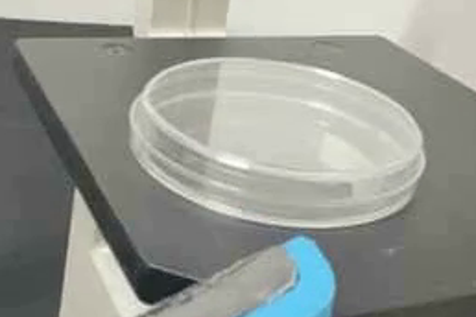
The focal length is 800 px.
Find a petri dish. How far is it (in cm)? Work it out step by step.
Position in the image: (261, 140)
Endpoints: (129, 121), (425, 165)
Size in pixels = √((425 - 129)² + (165 - 121)²) = 299 px
True size ≈ 8.8 cm
Distance from the camera = focal length · true size / size in pixels = 800 · 8.8 / 299 = 23.5 cm
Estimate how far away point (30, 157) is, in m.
0.617
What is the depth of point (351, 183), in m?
0.217
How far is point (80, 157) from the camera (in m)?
0.239
